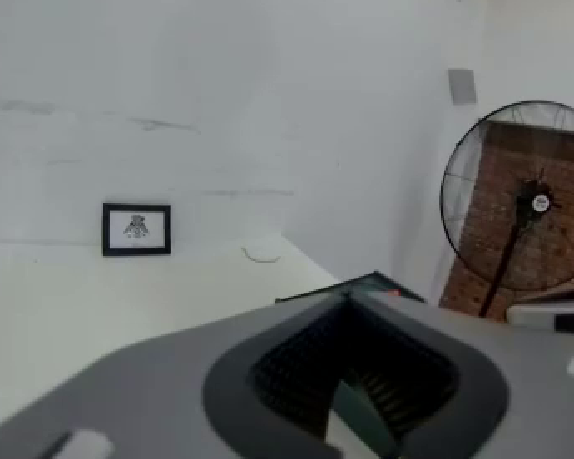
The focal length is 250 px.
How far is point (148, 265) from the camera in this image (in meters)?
0.536

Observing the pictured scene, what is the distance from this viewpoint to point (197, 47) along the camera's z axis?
0.468 metres

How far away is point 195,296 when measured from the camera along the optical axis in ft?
1.590

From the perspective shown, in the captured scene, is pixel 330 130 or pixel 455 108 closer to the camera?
pixel 330 130

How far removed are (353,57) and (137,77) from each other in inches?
25.07

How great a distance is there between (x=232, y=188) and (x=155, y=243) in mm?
230

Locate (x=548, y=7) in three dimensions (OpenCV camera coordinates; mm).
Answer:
(1361, -1127, 532)

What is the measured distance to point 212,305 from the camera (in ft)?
1.553

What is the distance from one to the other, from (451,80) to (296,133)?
39.97 inches

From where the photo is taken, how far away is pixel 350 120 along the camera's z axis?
0.770m

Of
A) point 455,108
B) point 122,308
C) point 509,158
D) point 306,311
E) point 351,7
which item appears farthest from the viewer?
point 455,108

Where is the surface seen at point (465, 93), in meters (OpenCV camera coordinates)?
(0.934, -0.695, 0.980)

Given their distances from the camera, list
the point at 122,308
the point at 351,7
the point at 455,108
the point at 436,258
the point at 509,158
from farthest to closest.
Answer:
the point at 436,258, the point at 455,108, the point at 509,158, the point at 351,7, the point at 122,308

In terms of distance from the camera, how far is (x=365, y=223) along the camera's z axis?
1.020 m

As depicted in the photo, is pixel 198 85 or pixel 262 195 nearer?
pixel 198 85

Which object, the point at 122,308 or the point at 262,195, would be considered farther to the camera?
the point at 262,195

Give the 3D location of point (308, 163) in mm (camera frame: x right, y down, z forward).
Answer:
(64, -202, 757)

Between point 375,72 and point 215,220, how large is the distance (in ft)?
2.402

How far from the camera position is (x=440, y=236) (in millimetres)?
1525

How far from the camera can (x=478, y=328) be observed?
0.067 meters

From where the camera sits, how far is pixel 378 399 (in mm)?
93

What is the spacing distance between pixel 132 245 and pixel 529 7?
203.5 centimetres

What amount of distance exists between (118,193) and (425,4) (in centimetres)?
134.3
